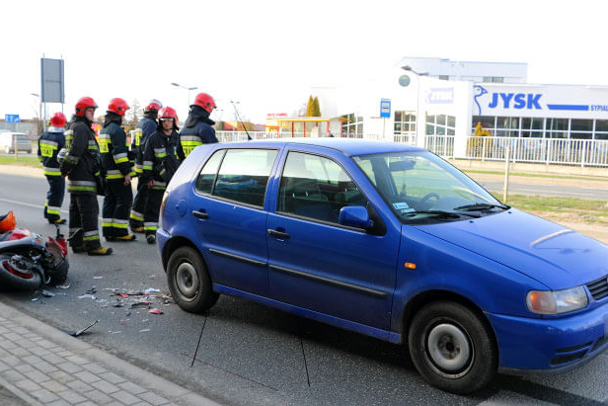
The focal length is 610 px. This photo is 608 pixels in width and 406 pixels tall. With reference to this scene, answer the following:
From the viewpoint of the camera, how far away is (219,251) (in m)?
5.47

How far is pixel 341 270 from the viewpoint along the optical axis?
453cm

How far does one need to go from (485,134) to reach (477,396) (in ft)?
104

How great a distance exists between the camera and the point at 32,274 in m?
6.55

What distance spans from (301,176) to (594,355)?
8.18ft

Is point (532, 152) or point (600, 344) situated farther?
point (532, 152)

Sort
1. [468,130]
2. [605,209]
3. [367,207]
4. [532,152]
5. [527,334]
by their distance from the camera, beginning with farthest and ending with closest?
[468,130] > [532,152] > [605,209] > [367,207] > [527,334]

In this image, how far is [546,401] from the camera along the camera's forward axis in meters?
4.05

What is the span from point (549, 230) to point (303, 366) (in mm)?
2114

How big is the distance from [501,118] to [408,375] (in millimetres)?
34422

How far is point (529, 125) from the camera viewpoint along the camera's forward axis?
3645cm

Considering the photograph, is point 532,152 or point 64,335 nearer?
point 64,335

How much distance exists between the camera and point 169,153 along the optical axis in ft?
31.5

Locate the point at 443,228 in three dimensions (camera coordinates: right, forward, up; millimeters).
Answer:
(974, 4273, -179)

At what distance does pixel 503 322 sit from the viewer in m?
3.81

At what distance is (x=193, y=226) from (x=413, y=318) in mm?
2378

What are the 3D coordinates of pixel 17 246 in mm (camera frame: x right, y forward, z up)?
(-3086, 6530, -468)

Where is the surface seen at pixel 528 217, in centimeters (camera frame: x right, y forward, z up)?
(179, 489, -12)

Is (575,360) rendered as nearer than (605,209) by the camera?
Yes

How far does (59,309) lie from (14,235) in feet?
3.85

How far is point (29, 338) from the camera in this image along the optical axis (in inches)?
192

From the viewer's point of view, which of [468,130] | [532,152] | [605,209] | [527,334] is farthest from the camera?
[468,130]

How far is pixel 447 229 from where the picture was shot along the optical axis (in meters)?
4.26
